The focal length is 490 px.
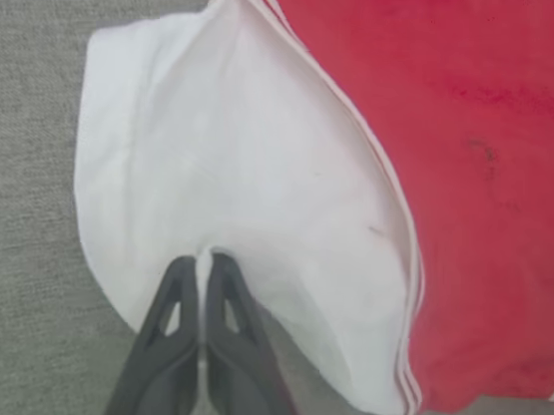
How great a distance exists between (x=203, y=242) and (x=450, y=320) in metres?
0.096

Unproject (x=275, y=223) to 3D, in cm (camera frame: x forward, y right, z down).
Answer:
(15.8, -0.1, 0.5)

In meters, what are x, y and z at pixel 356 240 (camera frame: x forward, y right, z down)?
(0.165, 0.026, 0.011)

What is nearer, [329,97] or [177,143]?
[177,143]

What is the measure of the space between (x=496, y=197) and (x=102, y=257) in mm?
151

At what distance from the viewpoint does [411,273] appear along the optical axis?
0.168 meters

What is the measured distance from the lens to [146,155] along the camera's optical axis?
14.8 cm

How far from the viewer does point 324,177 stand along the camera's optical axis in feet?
0.555

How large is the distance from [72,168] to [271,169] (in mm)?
63

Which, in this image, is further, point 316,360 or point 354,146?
point 354,146

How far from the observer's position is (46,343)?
0.132 metres

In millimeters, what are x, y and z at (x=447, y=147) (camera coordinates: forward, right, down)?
(203, 66, -23)

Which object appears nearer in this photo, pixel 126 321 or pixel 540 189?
pixel 126 321

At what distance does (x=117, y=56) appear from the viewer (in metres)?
0.155

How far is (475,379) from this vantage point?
18.2cm

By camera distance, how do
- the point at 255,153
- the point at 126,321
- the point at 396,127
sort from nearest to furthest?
1. the point at 126,321
2. the point at 255,153
3. the point at 396,127

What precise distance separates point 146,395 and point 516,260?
0.172 meters

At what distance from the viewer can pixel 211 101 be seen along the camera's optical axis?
16.1 cm

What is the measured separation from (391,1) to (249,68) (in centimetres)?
7.8

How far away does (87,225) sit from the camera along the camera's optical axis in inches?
5.49

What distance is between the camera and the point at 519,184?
20.7cm

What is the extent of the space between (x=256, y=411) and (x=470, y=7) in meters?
0.211

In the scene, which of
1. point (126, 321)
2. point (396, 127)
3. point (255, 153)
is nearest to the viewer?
point (126, 321)
